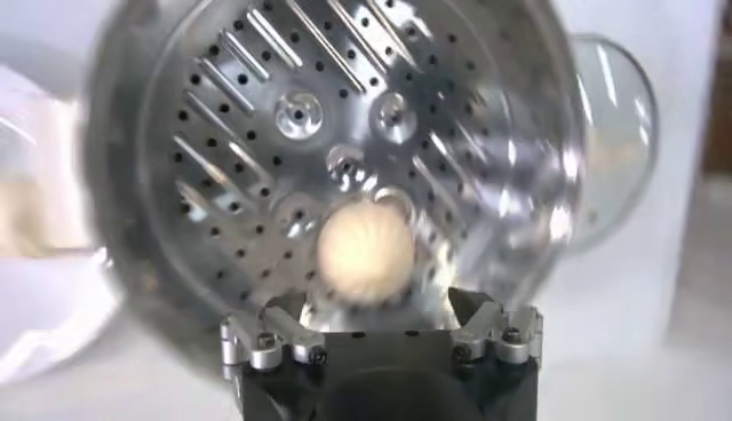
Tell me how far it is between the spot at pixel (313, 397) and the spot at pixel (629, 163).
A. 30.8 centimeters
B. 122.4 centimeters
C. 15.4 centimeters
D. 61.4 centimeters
D
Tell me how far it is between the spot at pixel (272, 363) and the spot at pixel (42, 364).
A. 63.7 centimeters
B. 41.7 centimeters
B
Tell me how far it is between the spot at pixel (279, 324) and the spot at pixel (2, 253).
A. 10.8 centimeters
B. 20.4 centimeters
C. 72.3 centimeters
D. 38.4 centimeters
D
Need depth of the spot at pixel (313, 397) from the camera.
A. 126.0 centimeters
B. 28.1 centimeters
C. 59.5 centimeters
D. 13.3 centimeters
D
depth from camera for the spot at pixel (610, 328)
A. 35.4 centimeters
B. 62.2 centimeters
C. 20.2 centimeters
B
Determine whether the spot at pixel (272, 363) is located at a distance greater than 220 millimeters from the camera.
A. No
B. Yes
A
